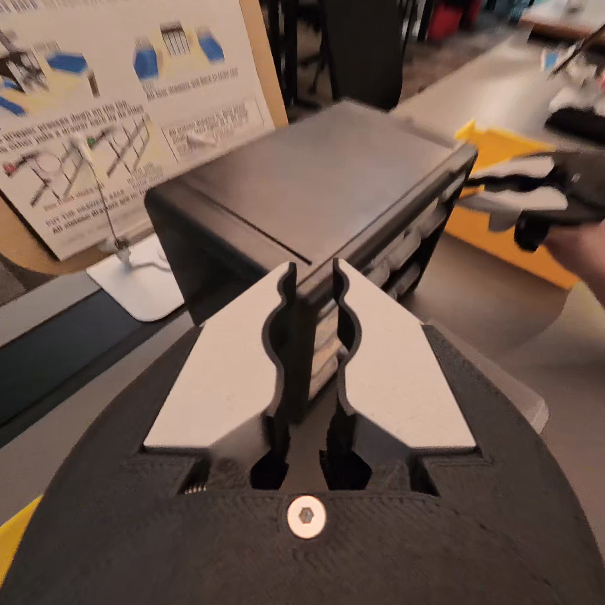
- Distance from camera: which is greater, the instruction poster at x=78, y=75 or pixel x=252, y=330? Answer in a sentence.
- Between pixel x=252, y=330 and the instruction poster at x=78, y=75, the one that lies farther from the camera is the instruction poster at x=78, y=75.
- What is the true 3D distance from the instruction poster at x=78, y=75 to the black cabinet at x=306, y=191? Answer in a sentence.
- The vector from the instruction poster at x=78, y=75 to the black cabinet at x=306, y=191 has a length of 0.213 meters.
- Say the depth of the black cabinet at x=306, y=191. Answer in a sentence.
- Relative to the camera, the black cabinet at x=306, y=191 sits at a depth of 0.242 meters.
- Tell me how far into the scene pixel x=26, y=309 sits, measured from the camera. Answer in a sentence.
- In this image, the depth of pixel x=26, y=309 is roughly 0.434 meters.
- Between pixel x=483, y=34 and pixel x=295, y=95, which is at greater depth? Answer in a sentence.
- Comparing pixel x=295, y=95 and pixel x=483, y=34, the more distant object is pixel x=483, y=34.
